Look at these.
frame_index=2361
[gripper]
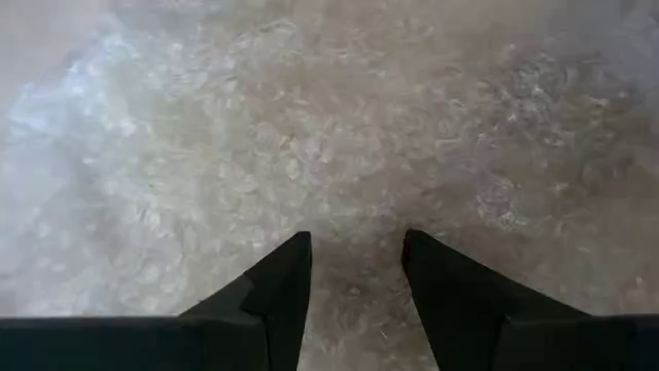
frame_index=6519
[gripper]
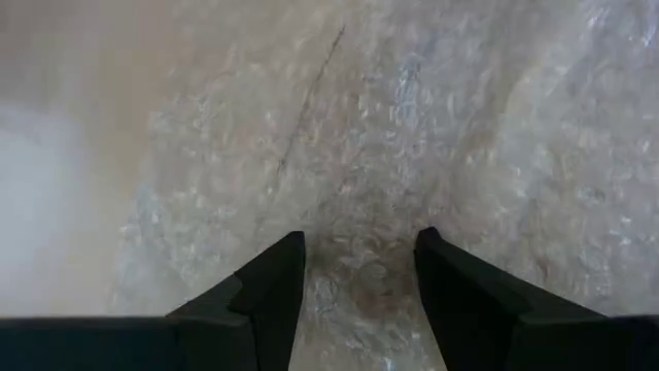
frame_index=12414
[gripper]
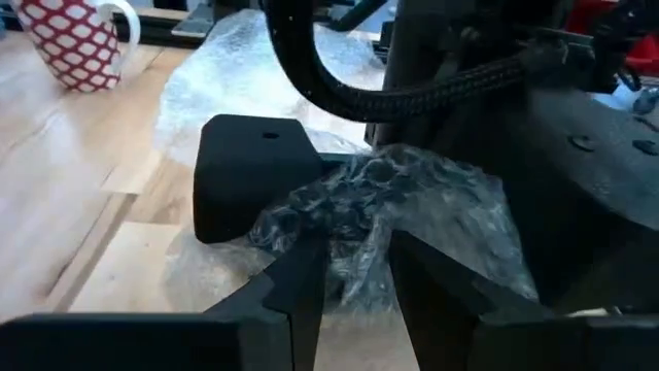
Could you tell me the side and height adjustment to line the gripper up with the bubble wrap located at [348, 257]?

left 0.5 centimeters, then down 0.4 centimeters

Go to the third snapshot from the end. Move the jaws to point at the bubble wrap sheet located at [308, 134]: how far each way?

left 1.9 centimeters, then up 3.2 centimeters

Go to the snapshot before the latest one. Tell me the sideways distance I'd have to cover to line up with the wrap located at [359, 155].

left 0.1 centimeters

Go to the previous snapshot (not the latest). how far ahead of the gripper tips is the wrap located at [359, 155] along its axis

1.3 centimeters

